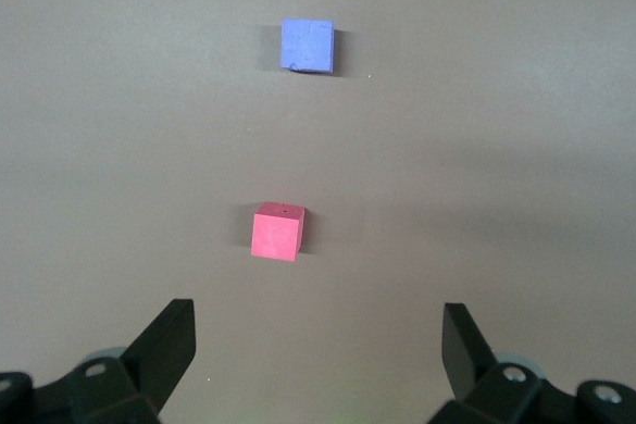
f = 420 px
How far to the side of the end effector does the purple block at (x=307, y=38) lie? (in centimetres) No need to be exact. Write numbers in words.
Answer: Left by four centimetres
How far to the side of the end effector does the pinkish-red cube lie? (in centimetres) No need to be exact. Write numbers in words.
Answer: Left by eight centimetres
What forward distance along the tool axis separates the fingertips from the purple block at (x=307, y=38)? (in centimetres) No need to be exact. Write numbers in words.
Answer: Thirty-six centimetres
Approach-axis distance from fingertips to the pinkish-red cube, please. (in centimetres) No need to be exact. Write numbers in words.
Answer: Thirty-nine centimetres
